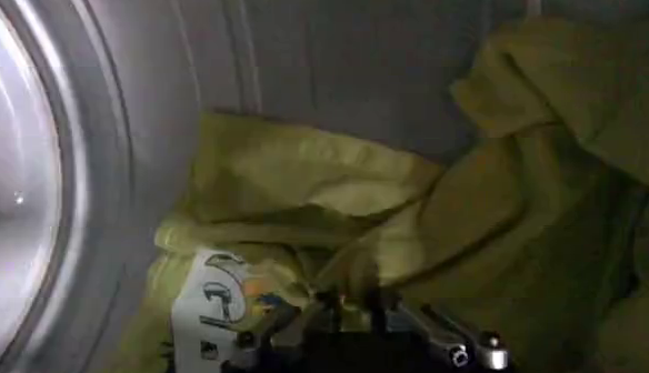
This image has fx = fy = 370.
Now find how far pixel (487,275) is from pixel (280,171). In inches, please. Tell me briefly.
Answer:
A straight line from pixel (280,171) to pixel (487,275) would be 4.8 in long.
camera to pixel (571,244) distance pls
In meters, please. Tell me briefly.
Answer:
The depth of pixel (571,244) is 0.173 m.
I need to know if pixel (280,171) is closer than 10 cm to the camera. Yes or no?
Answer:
No
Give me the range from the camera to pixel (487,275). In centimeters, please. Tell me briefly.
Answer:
Pixel (487,275) is at a depth of 17.6 cm.
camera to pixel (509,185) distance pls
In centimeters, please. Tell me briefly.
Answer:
In this image, the depth of pixel (509,185) is roughly 18.0 cm.
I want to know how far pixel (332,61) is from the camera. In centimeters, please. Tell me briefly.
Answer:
Pixel (332,61) appears at a camera distance of 21.5 cm.
